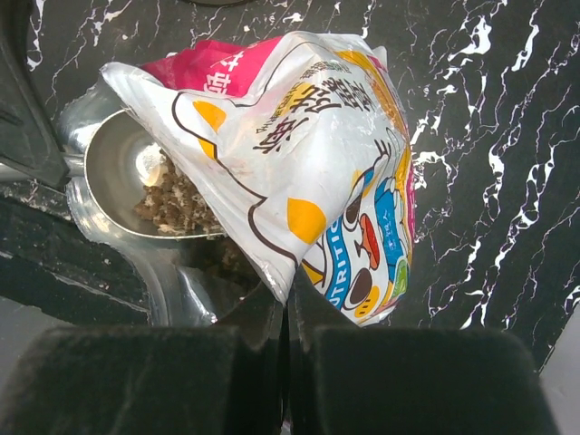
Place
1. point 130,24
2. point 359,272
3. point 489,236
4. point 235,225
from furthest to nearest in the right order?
point 489,236 > point 130,24 > point 359,272 > point 235,225

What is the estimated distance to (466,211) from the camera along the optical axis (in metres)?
0.424

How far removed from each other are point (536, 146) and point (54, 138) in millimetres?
474

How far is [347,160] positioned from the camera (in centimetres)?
14.8

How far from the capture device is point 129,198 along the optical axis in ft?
0.721

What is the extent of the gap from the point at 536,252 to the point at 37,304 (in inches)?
24.65

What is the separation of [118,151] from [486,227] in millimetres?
405

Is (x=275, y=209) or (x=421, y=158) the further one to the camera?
(x=421, y=158)

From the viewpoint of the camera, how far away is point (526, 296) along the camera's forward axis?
0.441 metres

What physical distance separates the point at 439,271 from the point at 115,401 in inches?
17.94

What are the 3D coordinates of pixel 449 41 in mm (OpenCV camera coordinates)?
(178, -201, 393)

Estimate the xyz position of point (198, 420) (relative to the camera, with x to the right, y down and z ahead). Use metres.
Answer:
(-0.007, 0.016, 0.028)

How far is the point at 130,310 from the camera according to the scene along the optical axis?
1.459 feet

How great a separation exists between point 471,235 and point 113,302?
0.450 meters

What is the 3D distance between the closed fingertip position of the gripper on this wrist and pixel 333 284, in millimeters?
28

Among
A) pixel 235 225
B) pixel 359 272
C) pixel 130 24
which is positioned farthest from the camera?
pixel 130 24

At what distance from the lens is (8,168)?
19.7 centimetres

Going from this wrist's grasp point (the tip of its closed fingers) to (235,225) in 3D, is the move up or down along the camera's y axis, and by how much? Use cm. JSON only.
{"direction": "up", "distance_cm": 1.8}

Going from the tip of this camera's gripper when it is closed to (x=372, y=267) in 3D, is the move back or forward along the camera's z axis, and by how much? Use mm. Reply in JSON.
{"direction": "forward", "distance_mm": 41}

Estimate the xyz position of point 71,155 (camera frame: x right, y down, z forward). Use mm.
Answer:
(-128, -38, 206)

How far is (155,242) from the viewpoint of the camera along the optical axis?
210 millimetres

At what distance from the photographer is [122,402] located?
0.029 m

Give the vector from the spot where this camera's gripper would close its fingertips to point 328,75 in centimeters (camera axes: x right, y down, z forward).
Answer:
(2.0, -9.0, 2.3)

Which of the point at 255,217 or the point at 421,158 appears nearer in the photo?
the point at 255,217

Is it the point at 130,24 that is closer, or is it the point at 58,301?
the point at 130,24

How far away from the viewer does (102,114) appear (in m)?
0.203

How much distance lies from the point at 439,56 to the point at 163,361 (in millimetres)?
451
